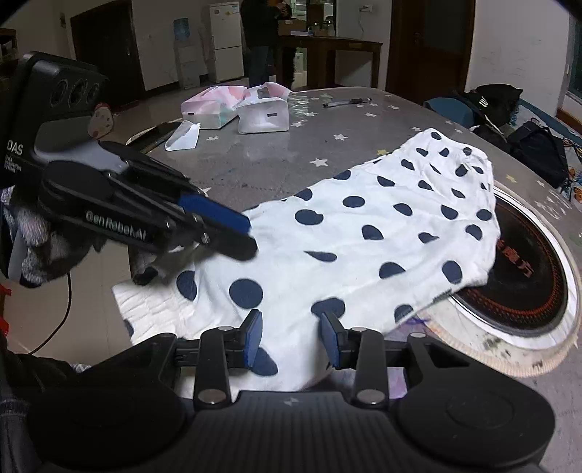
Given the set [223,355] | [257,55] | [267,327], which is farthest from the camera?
[257,55]

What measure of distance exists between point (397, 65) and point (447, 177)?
243.0 centimetres

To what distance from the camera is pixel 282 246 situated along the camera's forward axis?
0.702 feet

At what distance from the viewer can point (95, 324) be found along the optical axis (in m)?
0.894

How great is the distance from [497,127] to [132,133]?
10.492 feet

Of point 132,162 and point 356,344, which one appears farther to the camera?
point 132,162

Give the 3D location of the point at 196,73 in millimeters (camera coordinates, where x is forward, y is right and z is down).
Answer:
(3474, -1534, -2882)

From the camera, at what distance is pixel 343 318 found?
0.177 meters

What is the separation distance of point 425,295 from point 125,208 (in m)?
0.211

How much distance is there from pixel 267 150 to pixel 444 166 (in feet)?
0.867

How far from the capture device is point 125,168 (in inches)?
6.23

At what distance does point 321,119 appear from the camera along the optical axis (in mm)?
465

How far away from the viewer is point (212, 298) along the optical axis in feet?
0.537

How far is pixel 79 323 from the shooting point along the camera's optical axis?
883 mm

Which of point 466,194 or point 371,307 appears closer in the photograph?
point 371,307

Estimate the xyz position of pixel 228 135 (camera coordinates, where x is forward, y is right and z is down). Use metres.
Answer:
(0.416, -0.106, -0.195)

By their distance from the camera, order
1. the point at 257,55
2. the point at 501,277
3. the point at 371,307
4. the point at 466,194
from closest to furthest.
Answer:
the point at 371,307 → the point at 501,277 → the point at 466,194 → the point at 257,55

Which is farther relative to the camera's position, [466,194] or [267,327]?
[466,194]

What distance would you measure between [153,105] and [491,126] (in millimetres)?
3974

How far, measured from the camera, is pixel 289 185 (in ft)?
1.015

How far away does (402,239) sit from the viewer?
23.7cm

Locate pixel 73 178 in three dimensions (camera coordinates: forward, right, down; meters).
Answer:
(0.104, -0.116, -0.039)

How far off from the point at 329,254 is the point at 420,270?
80 mm
